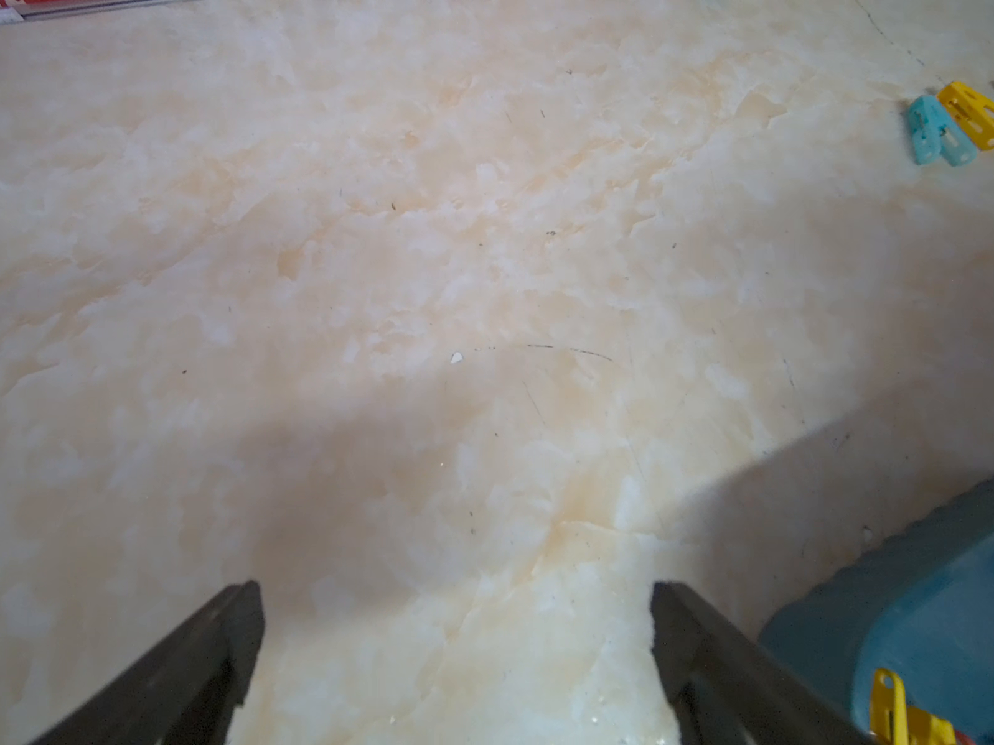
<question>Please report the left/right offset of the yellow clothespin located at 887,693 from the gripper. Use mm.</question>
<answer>Right 173 millimeters.</answer>
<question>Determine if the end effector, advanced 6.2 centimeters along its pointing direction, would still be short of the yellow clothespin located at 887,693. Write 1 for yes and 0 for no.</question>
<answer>0</answer>
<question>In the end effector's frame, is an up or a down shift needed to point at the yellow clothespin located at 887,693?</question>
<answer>Down.</answer>
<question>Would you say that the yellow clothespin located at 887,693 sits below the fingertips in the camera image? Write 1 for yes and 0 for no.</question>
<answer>1.</answer>
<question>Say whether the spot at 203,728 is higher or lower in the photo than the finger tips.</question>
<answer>Lower.</answer>
